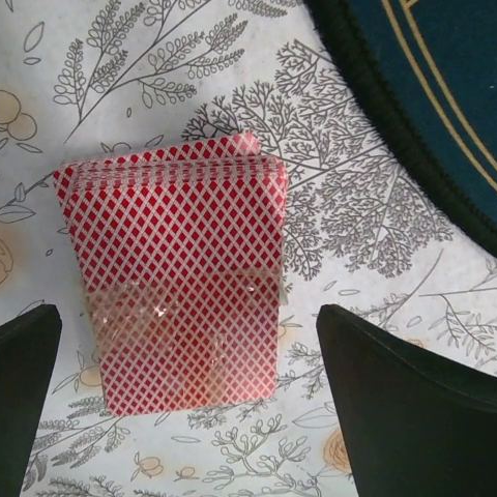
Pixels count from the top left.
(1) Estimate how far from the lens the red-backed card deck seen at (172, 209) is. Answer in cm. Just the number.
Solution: 13.0
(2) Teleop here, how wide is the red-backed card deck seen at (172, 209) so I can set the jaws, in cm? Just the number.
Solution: 6.3
